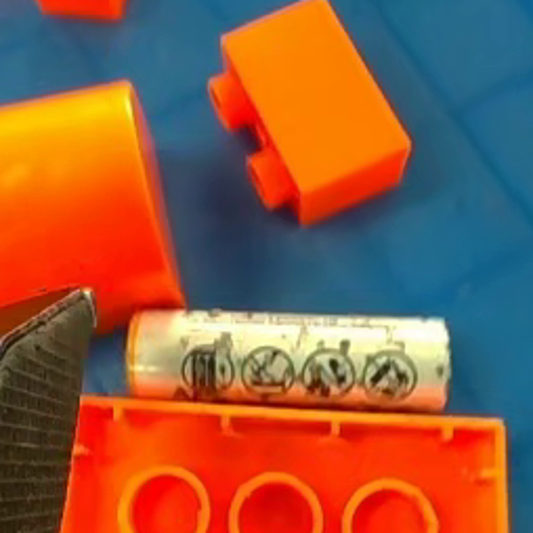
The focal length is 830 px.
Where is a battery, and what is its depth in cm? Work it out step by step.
Location: (185, 353)
Edge pixels: (126, 354), (449, 365)
Size in pixels = √((449 − 126)² + (365 − 354)²) = 323 px
Actual size ≈ 4.9 cm
Depth = focal length × actual size / size in pixels = 830 × 4.9 / 323 = 12.6 cm
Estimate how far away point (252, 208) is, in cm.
14.7
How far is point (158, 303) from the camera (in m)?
0.131
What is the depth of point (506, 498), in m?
0.129
